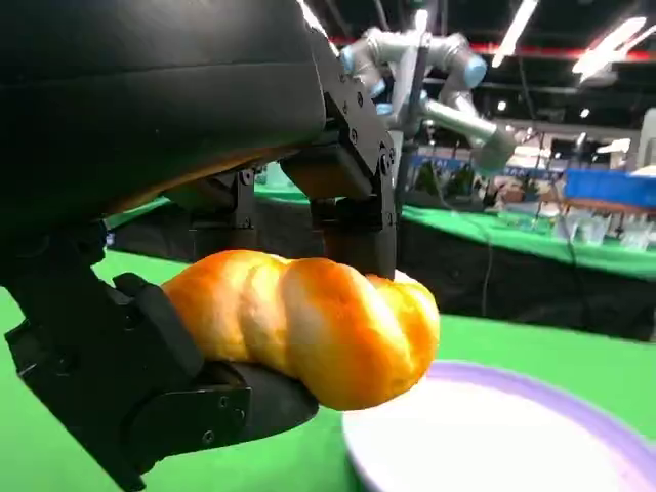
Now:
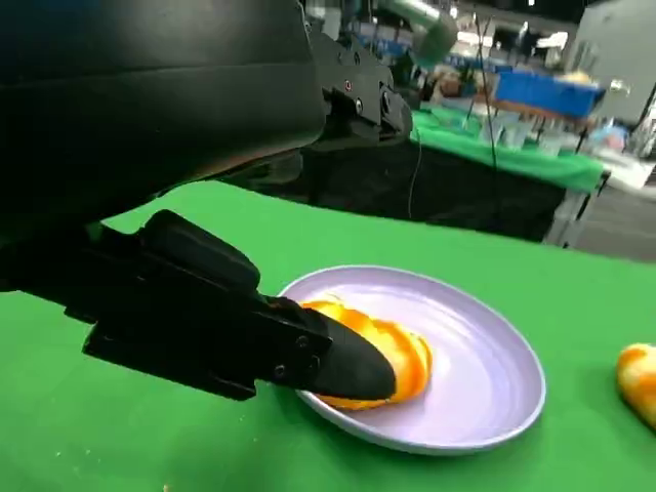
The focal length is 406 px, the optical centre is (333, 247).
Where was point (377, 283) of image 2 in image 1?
[461, 378]
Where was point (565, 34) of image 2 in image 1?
[627, 140]
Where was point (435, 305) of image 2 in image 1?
[532, 405]
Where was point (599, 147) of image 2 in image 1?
out of view
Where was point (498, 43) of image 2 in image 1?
[557, 153]
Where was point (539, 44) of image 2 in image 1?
[601, 151]
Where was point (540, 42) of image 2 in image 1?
[601, 149]
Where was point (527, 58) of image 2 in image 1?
[589, 164]
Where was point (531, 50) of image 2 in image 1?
[592, 157]
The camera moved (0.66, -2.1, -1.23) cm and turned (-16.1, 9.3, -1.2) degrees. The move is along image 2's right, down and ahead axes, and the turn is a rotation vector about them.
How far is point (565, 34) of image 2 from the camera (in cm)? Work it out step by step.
Match in image 1: (627, 140)
Lens distortion: small
Corrected for the turn = (627, 140) rotated by (16.1, -9.3, 1.2) degrees = (566, 29)
Shift in y = 29 − 34 = -5 px, too small to triangulate
Estimated depth ≈ 471.4 cm
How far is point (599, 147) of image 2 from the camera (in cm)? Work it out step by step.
Match in image 1: out of view, so can't triangulate
Estimated depth ≈ 162.7 cm
